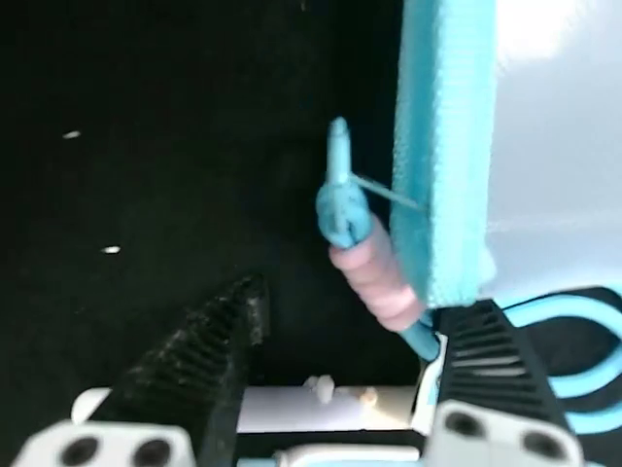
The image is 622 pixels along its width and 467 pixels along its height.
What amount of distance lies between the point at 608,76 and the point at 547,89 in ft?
0.06

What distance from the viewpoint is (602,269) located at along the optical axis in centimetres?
13.3

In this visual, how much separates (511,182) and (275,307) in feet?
0.25

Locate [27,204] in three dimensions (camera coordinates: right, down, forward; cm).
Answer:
(-7.0, -0.7, 10.6)

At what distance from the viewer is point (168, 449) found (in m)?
0.07

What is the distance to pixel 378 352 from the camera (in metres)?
0.13

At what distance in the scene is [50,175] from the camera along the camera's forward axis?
0.339 ft

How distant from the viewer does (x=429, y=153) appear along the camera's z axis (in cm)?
9.2

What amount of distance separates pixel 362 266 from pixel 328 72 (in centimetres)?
4.7

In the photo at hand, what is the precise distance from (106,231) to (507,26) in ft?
0.37

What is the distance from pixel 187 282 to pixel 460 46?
8.7 cm

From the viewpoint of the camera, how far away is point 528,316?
12.9 centimetres

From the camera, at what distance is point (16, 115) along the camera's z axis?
98mm

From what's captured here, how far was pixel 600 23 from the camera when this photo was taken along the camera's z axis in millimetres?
110

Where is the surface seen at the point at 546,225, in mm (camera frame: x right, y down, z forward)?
(66, -2, 127)

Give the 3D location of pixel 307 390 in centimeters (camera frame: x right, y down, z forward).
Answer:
(-0.4, 4.6, 12.9)

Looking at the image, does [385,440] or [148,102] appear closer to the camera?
[148,102]

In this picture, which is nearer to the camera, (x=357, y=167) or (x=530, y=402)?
(x=530, y=402)

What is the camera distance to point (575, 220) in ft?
0.42

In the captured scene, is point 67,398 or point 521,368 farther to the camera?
point 67,398

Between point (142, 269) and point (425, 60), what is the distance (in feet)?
0.28
